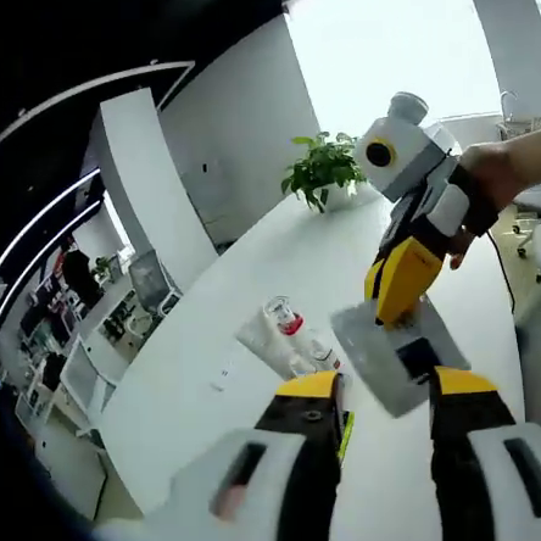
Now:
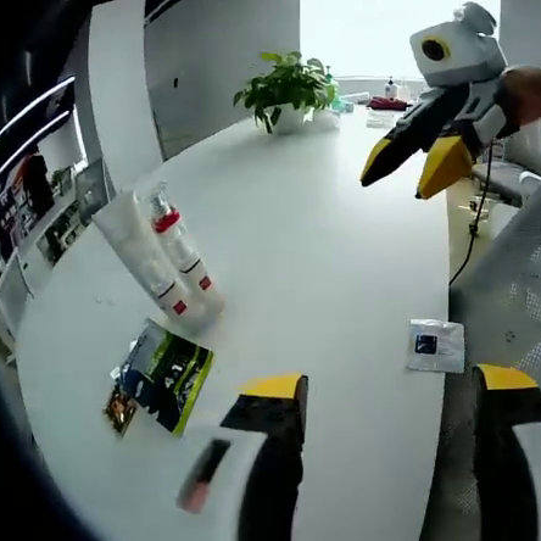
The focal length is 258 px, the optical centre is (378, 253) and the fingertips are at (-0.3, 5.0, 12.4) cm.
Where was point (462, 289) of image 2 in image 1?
[523, 326]
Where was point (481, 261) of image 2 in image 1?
[532, 304]
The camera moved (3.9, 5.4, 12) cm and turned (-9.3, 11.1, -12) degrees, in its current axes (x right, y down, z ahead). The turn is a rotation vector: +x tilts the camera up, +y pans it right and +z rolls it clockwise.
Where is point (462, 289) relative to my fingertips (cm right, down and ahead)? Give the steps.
Same point in image 1: (523, 326)
Lens distortion: too large to triangulate
Estimated depth ≈ 31.2 cm
Right of the camera ≈ 10.6 cm
Down from the camera ≈ 4.6 cm
Offset = (right, down, depth) - fingertips = (10.6, 4.6, 31.2) - (-0.3, 5.0, 12.4) = (10.9, -0.4, 18.8) cm
Would the fingertips close on that exact spot? no
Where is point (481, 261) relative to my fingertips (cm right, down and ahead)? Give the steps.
Same point in image 1: (532, 304)
Lens distortion: too large to triangulate
Estimated depth ≈ 29.0 cm
Right of the camera ≈ 12.3 cm
Down from the camera ≈ 1.0 cm
Offset = (right, down, depth) - fingertips = (12.3, 1.0, 29.0) - (-0.3, 5.0, 12.4) = (12.6, -4.0, 16.6) cm
Would the fingertips close on that exact spot? no
